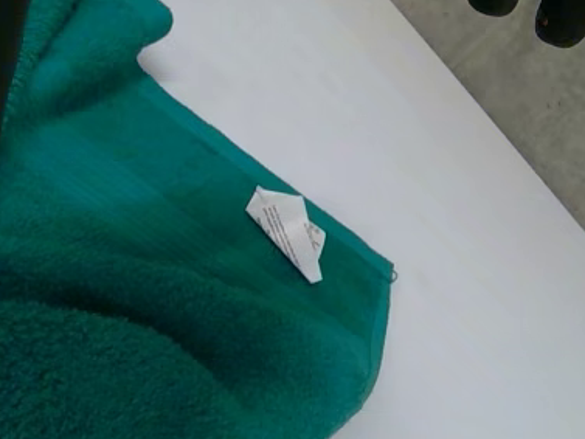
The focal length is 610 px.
Question: What distance is the green towel at column 50, row 404 from the camera at in centimetres?
Answer: 16.2 centimeters

Question: Which one's nearer, the spot at column 95, row 135 or the spot at column 331, row 231?
Answer: The spot at column 95, row 135

